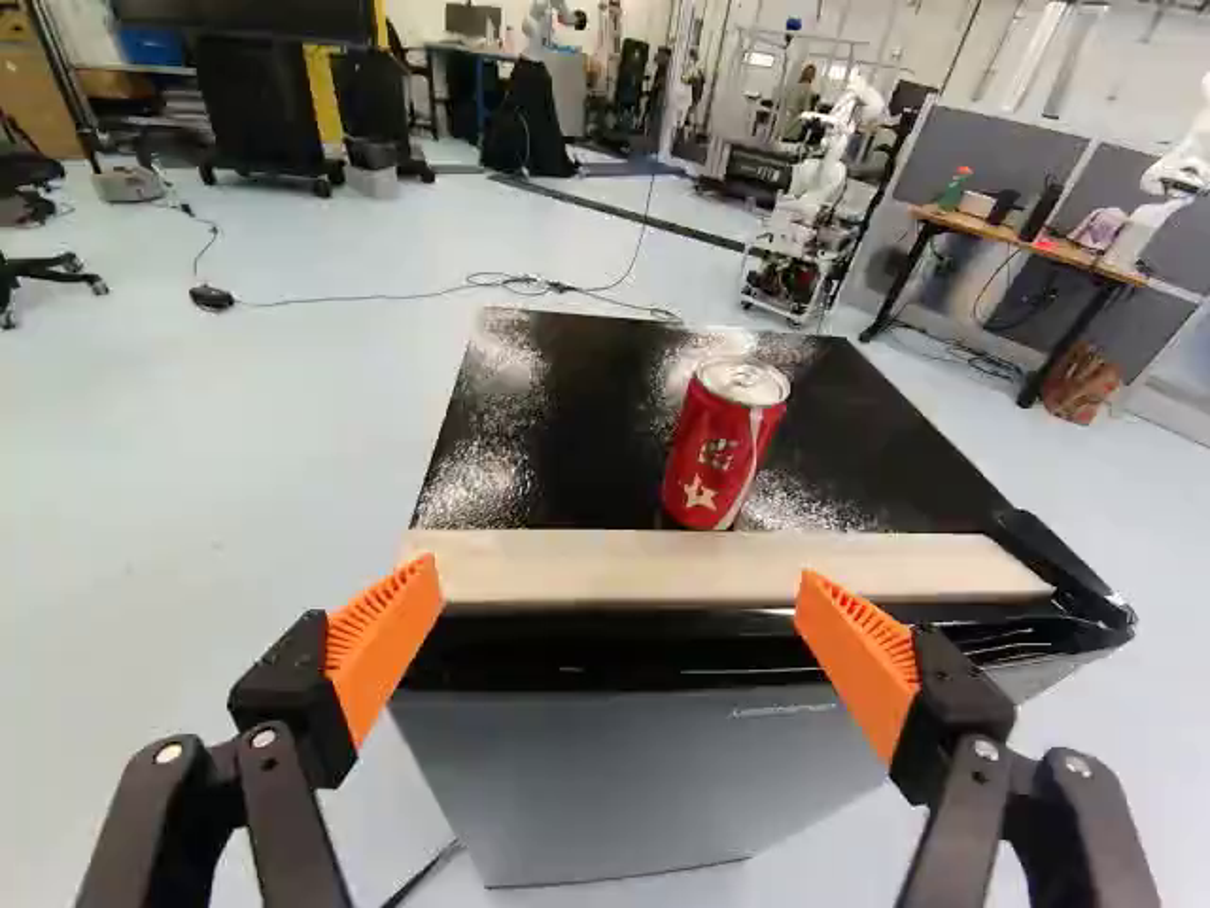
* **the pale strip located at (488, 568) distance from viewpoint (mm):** 277
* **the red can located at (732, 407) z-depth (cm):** 24
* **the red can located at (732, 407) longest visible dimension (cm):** 11
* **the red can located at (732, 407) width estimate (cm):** 5
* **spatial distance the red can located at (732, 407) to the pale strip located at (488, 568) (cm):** 17
